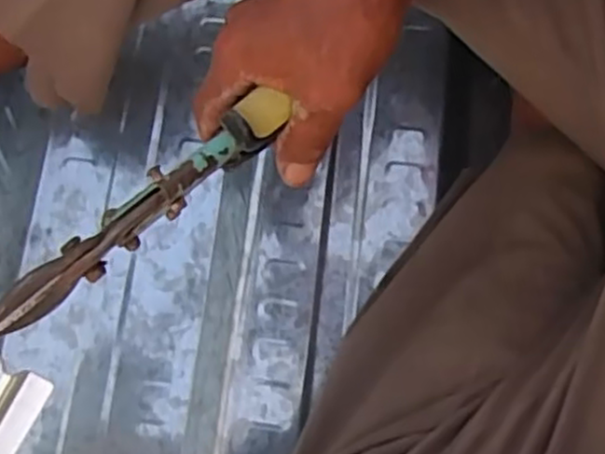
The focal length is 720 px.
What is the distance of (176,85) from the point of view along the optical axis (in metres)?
0.566

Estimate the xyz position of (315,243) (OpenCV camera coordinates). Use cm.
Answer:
(0.7, 1.0, 49.9)

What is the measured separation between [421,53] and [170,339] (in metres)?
0.276

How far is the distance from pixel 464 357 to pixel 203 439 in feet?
0.616

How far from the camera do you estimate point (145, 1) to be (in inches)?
16.86

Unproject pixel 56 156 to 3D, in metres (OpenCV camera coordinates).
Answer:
(-0.192, -0.055, 0.546)

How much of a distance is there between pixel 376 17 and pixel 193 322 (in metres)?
0.290

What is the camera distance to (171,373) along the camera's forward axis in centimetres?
52.9

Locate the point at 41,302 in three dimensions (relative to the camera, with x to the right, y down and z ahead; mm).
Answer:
(-126, 36, 344)

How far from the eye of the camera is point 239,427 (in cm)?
47.5

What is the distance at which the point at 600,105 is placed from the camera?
399mm

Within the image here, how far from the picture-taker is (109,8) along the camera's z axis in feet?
1.379

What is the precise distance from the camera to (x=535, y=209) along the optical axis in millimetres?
472

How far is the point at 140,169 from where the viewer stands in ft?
1.816

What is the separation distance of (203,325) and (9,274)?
5.81 inches

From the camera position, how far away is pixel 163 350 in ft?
1.742

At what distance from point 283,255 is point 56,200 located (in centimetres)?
18.6
